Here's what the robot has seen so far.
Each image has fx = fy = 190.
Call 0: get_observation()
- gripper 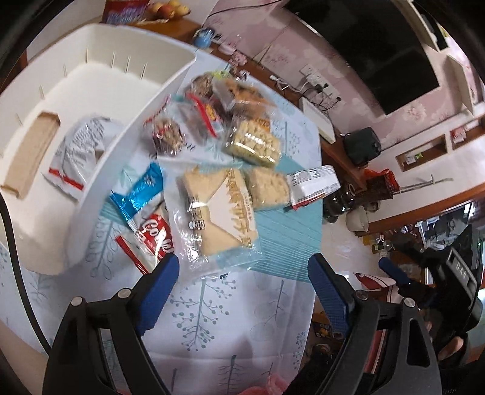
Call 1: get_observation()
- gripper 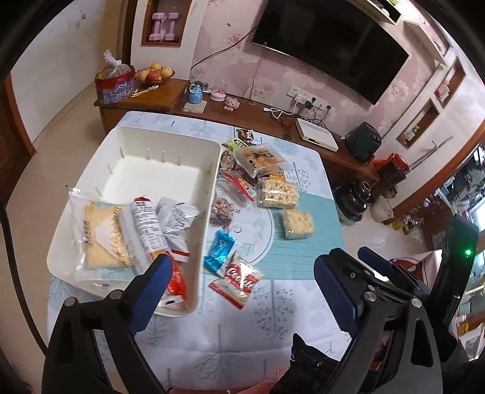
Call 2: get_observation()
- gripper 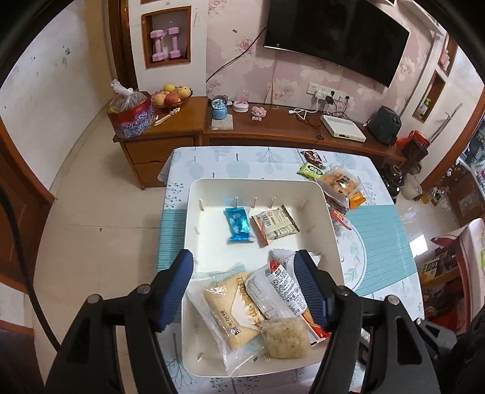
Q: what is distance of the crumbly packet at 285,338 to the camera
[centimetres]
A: about 21 cm
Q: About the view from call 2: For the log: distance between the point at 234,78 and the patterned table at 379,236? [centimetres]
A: about 123 cm
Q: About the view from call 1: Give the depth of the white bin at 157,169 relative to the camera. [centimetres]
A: about 40 cm
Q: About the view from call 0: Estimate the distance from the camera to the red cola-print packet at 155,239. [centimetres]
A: about 19 cm
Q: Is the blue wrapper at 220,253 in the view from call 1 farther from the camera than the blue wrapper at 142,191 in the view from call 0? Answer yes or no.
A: yes
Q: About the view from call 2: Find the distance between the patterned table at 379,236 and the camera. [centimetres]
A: about 39 cm
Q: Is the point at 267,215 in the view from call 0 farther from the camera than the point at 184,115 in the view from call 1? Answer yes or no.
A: no
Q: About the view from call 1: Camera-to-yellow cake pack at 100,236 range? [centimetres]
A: about 23 cm
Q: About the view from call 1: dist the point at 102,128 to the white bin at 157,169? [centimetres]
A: about 143 cm
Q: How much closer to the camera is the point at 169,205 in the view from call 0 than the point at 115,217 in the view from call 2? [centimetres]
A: 84 cm
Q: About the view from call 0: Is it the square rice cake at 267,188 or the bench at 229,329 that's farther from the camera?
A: the square rice cake
